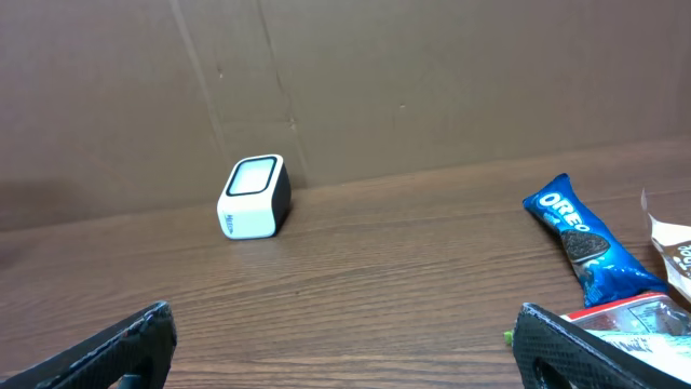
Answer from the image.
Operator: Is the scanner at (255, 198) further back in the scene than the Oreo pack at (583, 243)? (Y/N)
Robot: Y
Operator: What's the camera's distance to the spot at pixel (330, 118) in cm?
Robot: 62.9 centimeters
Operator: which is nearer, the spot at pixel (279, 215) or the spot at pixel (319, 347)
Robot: the spot at pixel (319, 347)
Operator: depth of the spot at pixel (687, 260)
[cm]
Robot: 27.1 centimeters
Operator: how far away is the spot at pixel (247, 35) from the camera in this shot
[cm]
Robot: 58.5 centimeters
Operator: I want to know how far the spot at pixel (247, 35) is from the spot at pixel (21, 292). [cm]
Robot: 53.9 centimeters
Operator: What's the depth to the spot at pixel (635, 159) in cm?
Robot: 51.6 centimeters
